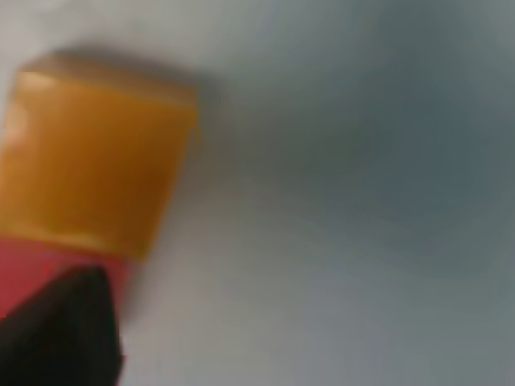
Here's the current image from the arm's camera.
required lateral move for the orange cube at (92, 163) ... left
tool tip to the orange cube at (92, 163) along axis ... 5 cm
